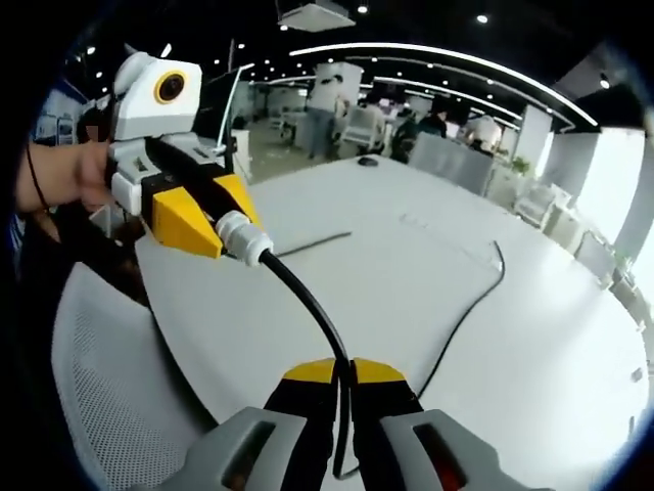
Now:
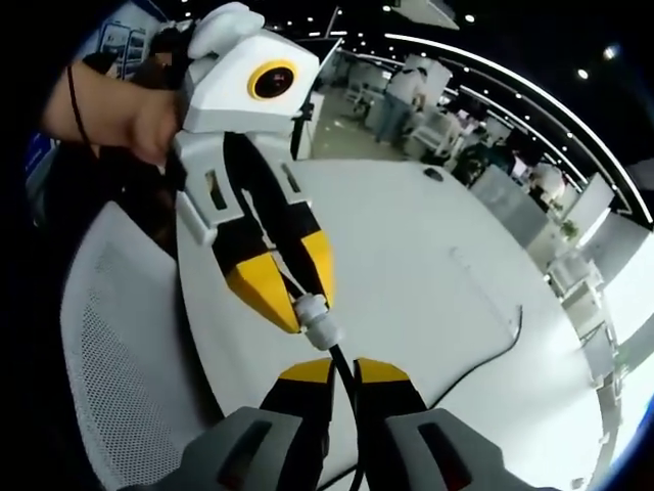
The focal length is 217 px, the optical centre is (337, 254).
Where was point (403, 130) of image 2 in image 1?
[332, 138]
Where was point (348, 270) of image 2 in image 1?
[307, 264]
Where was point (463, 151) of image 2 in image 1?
[395, 136]
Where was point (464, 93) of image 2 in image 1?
[379, 83]
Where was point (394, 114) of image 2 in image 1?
[321, 126]
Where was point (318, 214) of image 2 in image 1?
[265, 228]
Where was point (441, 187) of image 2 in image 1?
[378, 170]
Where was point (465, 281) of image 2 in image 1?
[427, 238]
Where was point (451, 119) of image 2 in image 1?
[372, 110]
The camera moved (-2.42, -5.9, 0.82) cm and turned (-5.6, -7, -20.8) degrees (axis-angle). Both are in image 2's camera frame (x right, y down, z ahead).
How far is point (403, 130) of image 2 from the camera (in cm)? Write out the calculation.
In image 1: (332, 138)
Lens distortion: too large to triangulate
Depth: about 302.7 cm
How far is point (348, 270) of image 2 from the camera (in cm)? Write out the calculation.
In image 1: (307, 264)
Lens distortion: small
Without the rotation = (307, 264) rotated by (5.6, 7, 20.8) degrees = (335, 237)
Disparity in y = 237 - 270 = -33 px
Pixels from centre = 237 - 254 = -17 px
Depth = (focal length * move down - pixels from centre * move ahead) / disparity = (217 * (-5.9) - (-17) * 0.82) / (-33) = (-1280.3 - (-13.94)) / (-33) = -1266.36 / (-33) = 38.4 cm
